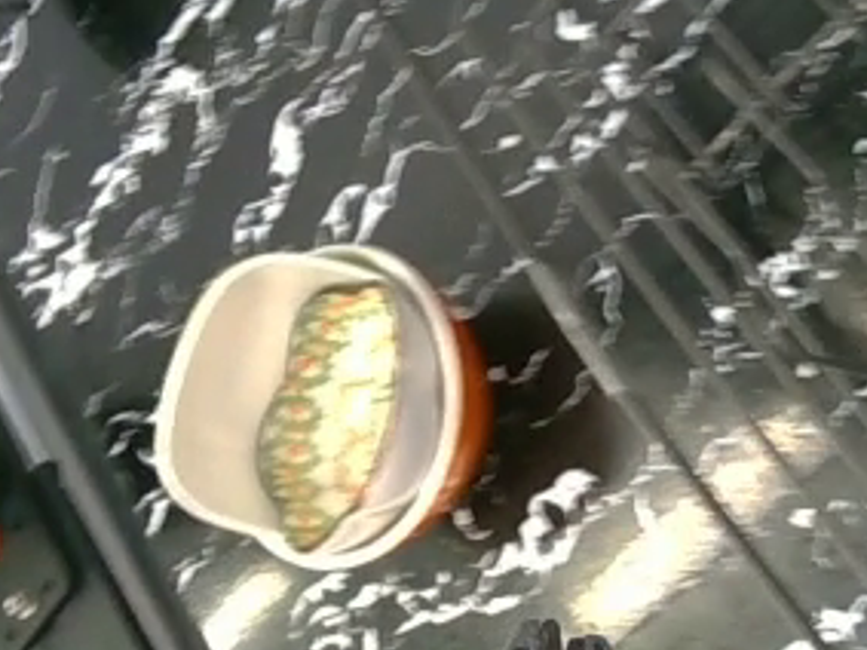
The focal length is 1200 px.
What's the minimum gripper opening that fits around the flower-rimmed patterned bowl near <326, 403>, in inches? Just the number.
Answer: 4.4
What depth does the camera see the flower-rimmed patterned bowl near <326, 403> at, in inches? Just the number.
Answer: 18.1
